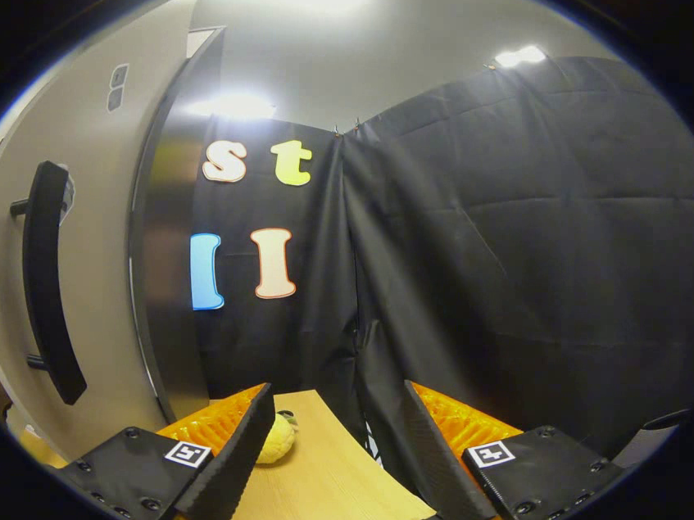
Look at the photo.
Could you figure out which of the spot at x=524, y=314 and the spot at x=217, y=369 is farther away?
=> spot at x=217, y=369
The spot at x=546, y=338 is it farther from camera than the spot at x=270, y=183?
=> No.
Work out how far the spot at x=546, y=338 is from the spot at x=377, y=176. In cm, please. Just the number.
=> 83.2
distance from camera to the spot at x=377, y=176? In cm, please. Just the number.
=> 95.9
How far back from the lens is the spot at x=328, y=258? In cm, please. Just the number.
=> 106.4
